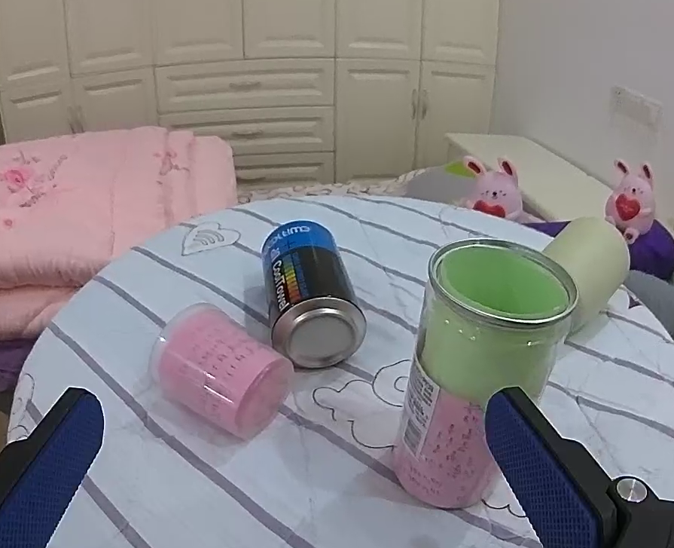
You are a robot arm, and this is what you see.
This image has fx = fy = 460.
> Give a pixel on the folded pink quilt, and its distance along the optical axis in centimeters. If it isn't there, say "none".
(46, 229), 79.5 centimetres
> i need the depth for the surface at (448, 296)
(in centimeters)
17.7
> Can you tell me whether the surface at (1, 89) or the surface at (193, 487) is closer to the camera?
surface at (193, 487)
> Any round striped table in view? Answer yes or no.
Yes
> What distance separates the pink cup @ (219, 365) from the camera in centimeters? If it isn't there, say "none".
25.0
